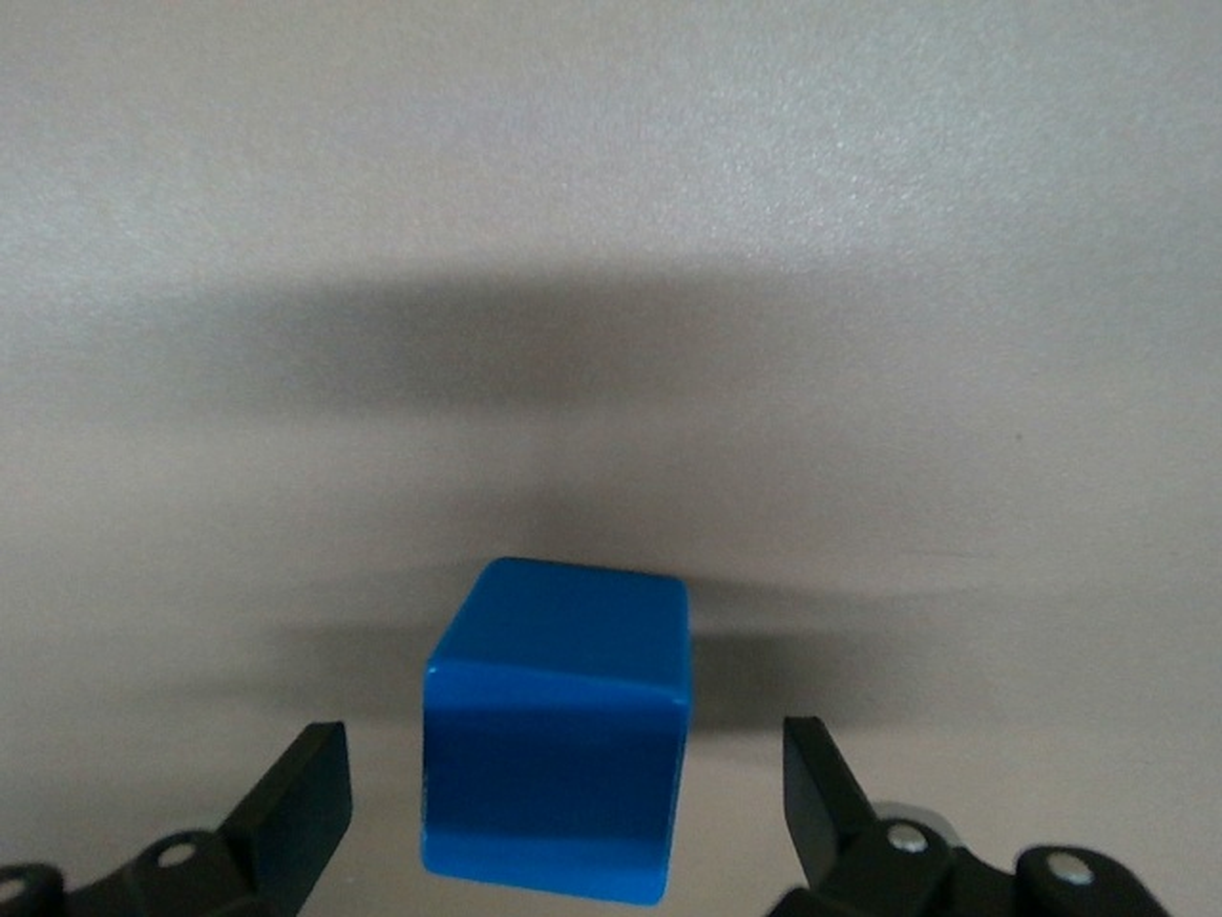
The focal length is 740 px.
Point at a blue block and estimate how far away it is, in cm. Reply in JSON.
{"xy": [558, 679], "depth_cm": 13.5}
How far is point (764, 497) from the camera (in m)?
0.169
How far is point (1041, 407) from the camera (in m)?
0.159
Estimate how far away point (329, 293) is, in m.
0.164
